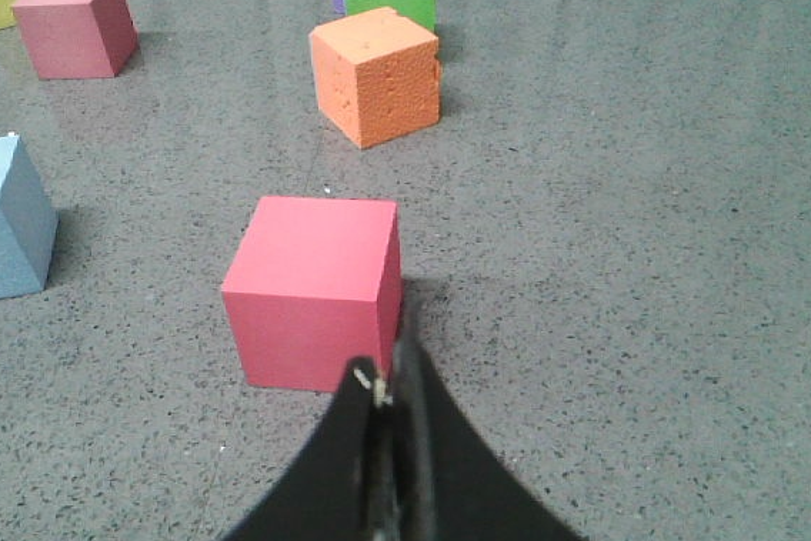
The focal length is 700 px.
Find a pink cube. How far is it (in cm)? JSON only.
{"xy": [313, 290], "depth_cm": 26.9}
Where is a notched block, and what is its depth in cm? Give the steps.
Location: (376, 67)
Opposite edges: (362, 12), (395, 137)
Span in pixels = sqrt((395 - 362)^2 + (137 - 12)^2) = 129 px
Real span: about 8.4 cm
Distance = focal length * real span / span in pixels = 700 * 8.4 / 129 = 45.6 cm
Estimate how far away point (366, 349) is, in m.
0.282
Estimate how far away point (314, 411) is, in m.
0.298
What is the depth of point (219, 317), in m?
0.342
